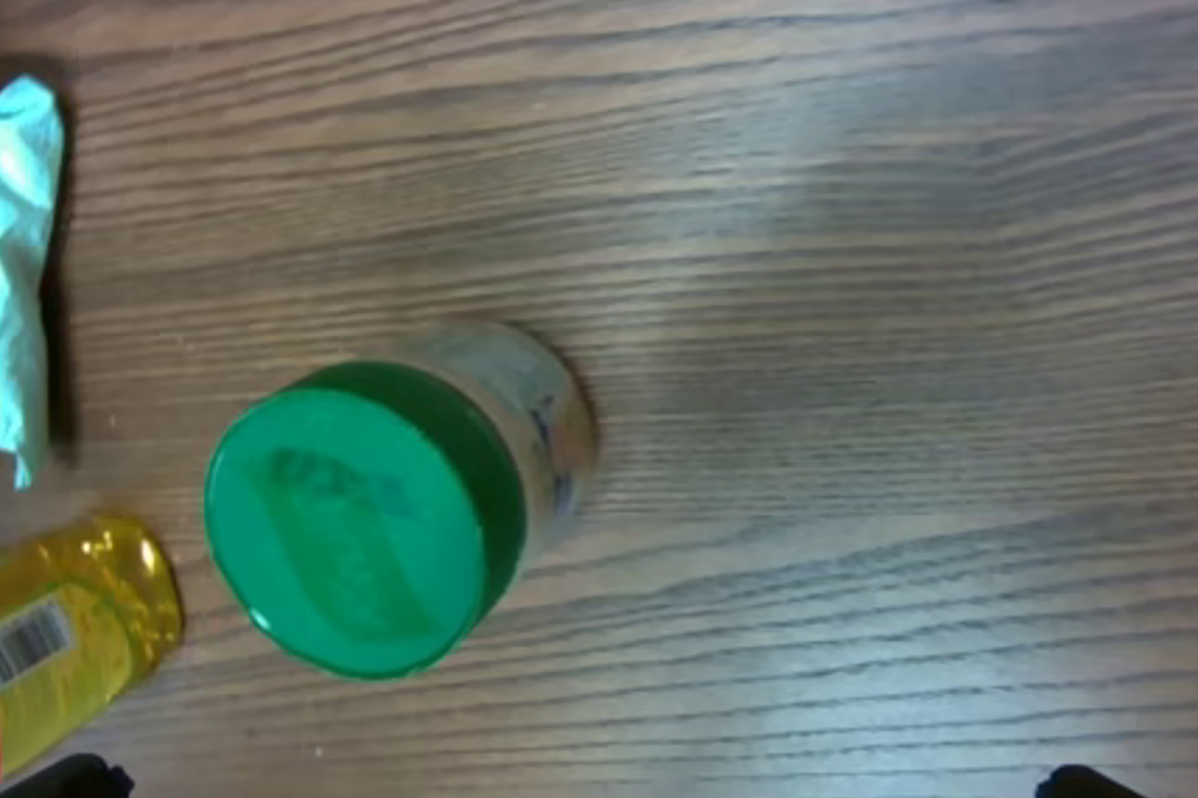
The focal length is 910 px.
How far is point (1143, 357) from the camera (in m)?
0.21
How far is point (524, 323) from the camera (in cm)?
24.9
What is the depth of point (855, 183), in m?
0.22
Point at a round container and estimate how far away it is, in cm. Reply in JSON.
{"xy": [398, 471], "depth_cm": 17.8}
